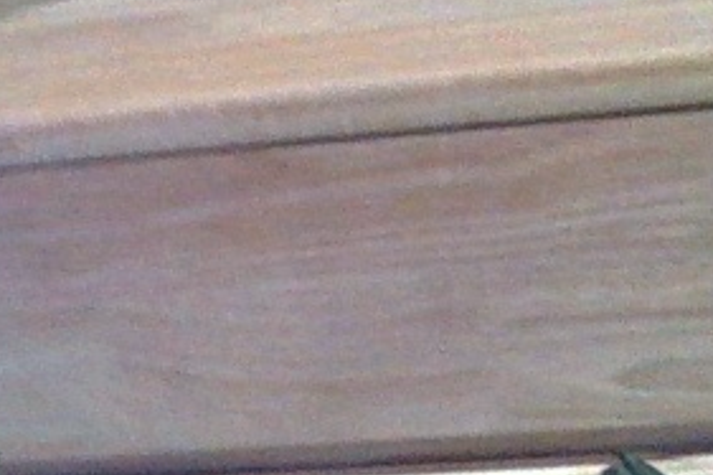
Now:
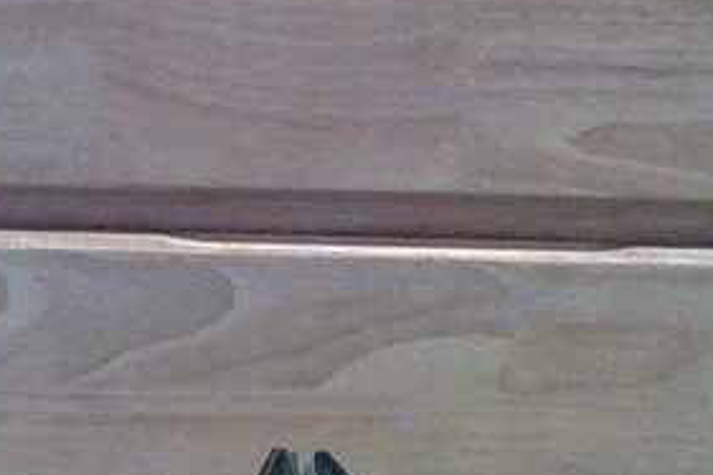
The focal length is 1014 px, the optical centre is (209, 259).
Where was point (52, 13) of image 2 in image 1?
[59, 316]
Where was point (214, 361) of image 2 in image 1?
out of view
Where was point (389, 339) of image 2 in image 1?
out of view
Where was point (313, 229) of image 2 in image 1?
[353, 468]
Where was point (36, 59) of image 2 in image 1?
[50, 356]
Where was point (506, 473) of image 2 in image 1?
out of view
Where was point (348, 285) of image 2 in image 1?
out of view
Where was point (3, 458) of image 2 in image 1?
out of view
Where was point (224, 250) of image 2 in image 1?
out of view
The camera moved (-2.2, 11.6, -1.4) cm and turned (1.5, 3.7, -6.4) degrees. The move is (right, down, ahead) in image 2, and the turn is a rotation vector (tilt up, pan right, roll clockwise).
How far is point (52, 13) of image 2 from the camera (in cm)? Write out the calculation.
In image 1: (59, 316)
Lens distortion: small
Corrected for the turn = (59, 316) rotated by (-1.5, -3.7, 6.4) degrees = (-16, 322)
Shift in y = 322 - 13 = 309 px
Pixels from centre = 322 - 259 = 63 px
Depth = (focal length * move down - pixels from centre * move ahead) / shift = (1014 * 11.6 - 63 * (-1.4)) / 309 = (11762.4 - (-88.2)) / 309 = 11850.6 / 309 = 38.4 cm
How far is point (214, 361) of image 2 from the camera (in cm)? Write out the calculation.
In image 1: out of view, so can't triangulate
Depth by eye ≈ 46.6 cm
